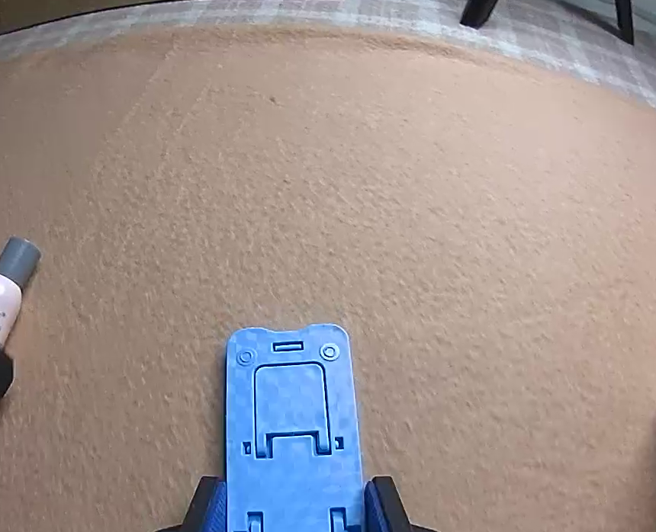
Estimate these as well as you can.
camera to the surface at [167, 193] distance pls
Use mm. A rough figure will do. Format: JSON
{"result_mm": 178}

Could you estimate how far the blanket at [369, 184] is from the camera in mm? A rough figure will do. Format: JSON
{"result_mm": 178}

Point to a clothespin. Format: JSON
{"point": null}

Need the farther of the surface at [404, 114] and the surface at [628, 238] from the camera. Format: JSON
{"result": "surface at [404, 114]"}

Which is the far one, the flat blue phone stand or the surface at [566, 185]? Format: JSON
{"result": "surface at [566, 185]"}

